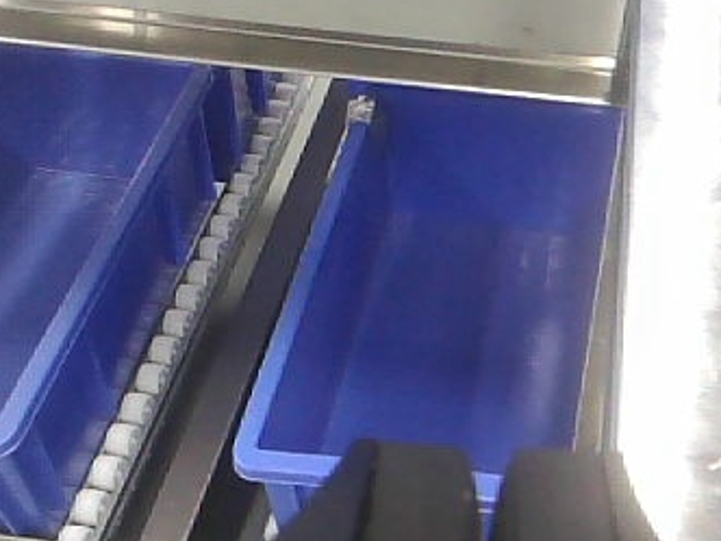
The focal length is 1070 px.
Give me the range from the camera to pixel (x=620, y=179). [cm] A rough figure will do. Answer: Around 37 cm.
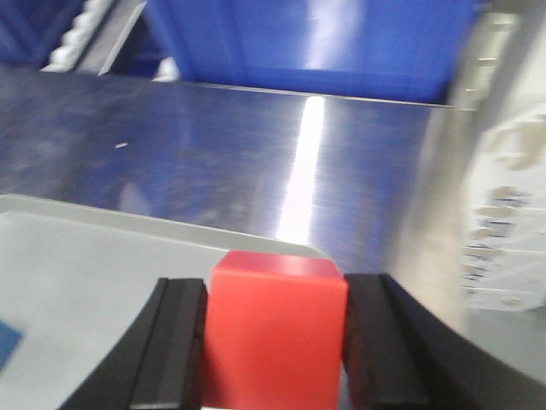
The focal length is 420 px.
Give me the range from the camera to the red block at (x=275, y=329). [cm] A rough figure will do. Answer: Around 10 cm.
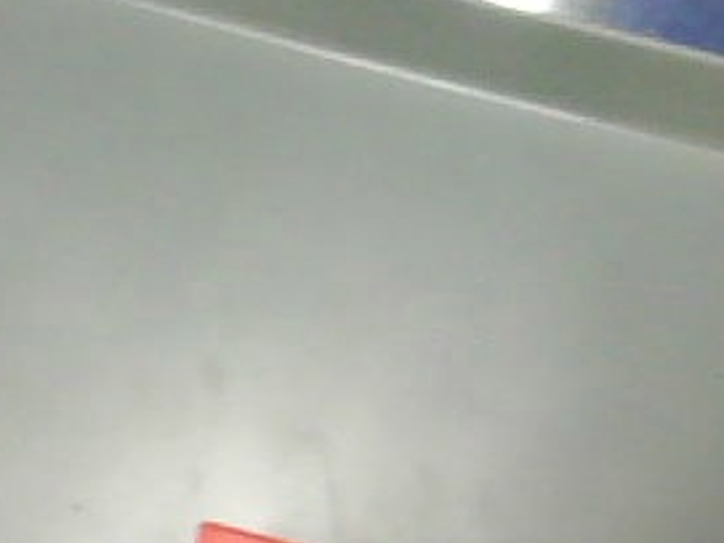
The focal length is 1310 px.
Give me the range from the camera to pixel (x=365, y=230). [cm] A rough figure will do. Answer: Around 26 cm.
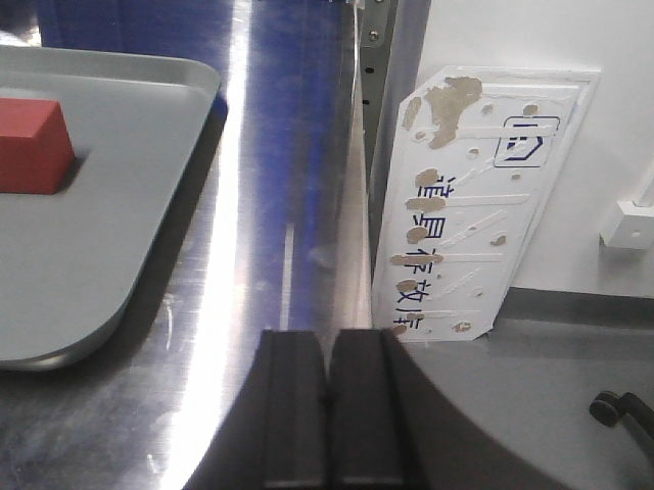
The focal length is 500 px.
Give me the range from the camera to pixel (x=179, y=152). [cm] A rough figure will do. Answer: Around 31 cm.
